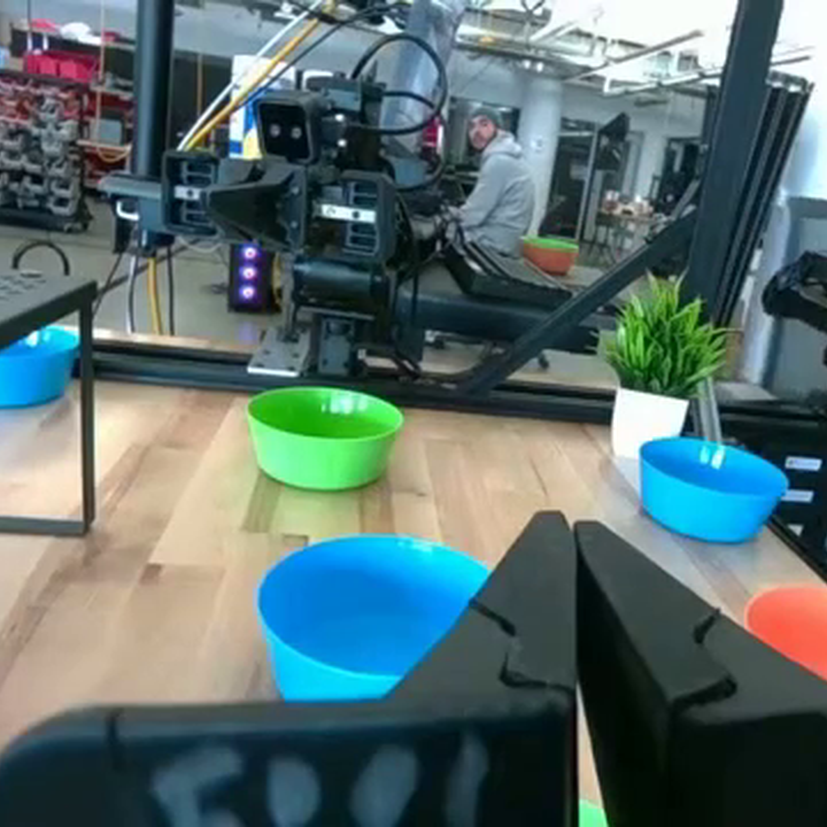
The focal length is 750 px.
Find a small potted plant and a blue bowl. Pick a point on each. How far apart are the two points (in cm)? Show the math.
Small potted plant: pixel (667, 345), depth ≈ 81.1 cm
Blue bowl: pixel (706, 490), depth ≈ 66.9 cm
Difference across the image ≈ 14.4 cm
Depth difference = 81.1 − 66.9 = 14.2 cm
Distance = √(difference across the image² + depth difference²) = √(14.4² + 14.2²) = 20.2 cm
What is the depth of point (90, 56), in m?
3.558
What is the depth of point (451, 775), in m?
0.036
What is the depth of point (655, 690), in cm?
6.4
